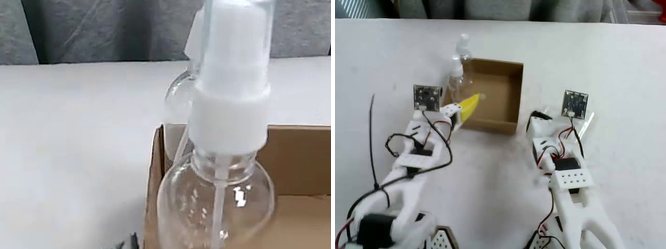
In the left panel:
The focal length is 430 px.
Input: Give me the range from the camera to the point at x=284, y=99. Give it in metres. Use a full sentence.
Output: The depth of the point at x=284, y=99 is 0.343 m.
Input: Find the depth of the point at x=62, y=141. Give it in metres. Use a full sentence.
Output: The distance from the camera to the point at x=62, y=141 is 0.303 m.
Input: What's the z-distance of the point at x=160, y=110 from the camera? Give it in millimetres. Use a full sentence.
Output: The estimated depth of the point at x=160, y=110 from the camera is 332 mm.
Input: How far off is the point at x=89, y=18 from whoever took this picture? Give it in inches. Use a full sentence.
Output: The camera sees the point at x=89, y=18 at a depth of 16.4 in.
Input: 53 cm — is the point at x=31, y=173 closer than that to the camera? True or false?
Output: true
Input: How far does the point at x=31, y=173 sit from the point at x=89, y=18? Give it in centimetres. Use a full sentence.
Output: As the crow flies, the point at x=89, y=18 to the point at x=31, y=173 is 19.3 cm.
